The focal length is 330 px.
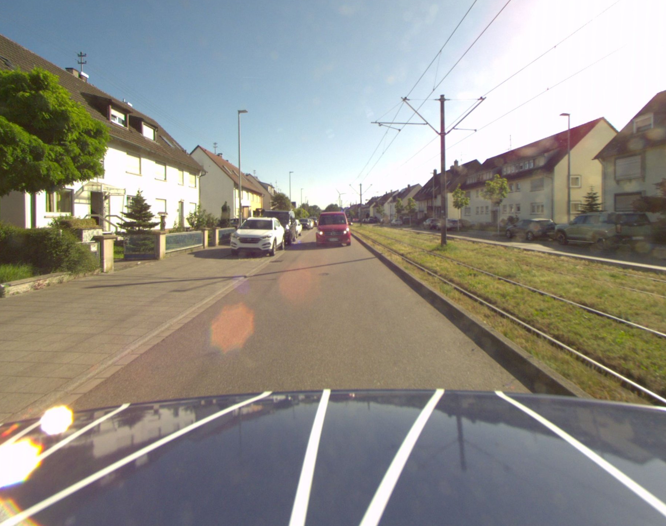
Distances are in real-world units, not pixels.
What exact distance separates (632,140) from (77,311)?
115 feet

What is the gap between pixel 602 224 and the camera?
16.2 m

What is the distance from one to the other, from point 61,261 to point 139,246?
16.5 feet

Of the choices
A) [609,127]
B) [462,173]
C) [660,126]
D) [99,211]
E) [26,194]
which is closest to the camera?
[26,194]

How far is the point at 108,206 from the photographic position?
17.7 metres

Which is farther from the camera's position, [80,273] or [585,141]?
[585,141]

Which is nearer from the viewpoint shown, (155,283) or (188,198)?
(155,283)

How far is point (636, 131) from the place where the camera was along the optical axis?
2529 centimetres

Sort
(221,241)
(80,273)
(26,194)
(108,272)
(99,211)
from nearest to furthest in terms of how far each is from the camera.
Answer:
(26,194), (80,273), (108,272), (99,211), (221,241)

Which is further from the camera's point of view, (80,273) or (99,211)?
(99,211)

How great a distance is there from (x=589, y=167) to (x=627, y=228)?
2388cm

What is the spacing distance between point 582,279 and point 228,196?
39436mm

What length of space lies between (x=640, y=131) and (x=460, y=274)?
2748 centimetres

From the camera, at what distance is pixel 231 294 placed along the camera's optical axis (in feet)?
26.0

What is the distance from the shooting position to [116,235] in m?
16.3

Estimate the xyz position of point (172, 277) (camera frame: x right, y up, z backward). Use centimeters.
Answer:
(-462, -37, -962)

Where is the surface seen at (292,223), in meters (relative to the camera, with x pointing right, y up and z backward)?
(-2.47, 2.42, -19.84)

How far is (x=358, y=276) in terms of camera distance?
30.6 ft

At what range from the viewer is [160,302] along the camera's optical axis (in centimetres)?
695

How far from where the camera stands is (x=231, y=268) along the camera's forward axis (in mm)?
11473

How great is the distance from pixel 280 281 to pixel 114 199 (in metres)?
14.5

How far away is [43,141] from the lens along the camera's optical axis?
7103mm

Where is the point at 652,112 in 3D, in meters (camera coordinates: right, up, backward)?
(23.35, 11.05, -23.78)
